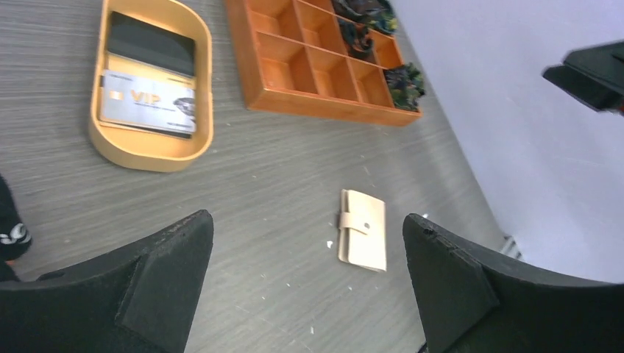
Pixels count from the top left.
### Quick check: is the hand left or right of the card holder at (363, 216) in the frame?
left

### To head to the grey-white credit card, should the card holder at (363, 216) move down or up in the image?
up

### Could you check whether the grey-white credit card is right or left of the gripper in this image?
left

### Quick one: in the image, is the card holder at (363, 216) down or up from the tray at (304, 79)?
down

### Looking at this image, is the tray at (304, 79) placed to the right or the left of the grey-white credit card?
right

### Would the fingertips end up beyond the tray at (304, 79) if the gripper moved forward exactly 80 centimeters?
Yes.

